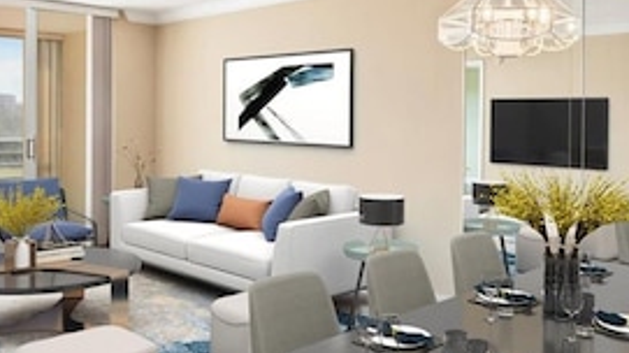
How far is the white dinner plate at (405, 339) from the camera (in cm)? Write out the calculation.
Edge pixels: (376, 338), (433, 338)
Physical size ≈ 18.1 cm
Apparent size = 433 - 376 = 57 px
Focal length ≈ 690 px
Depth = focal length · physical size / apparent size = 690 · 18.1 / 57 = 219.1 cm
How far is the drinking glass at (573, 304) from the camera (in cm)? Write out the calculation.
Edge pixels: (573, 282), (575, 326)
Physical size ≈ 16.3 cm
Apparent size = √((575 - 573)² + (326 - 282)²) = 44 px
Depth = focal length · physical size / apparent size = 690 · 16.3 / 44 = 255.6 cm
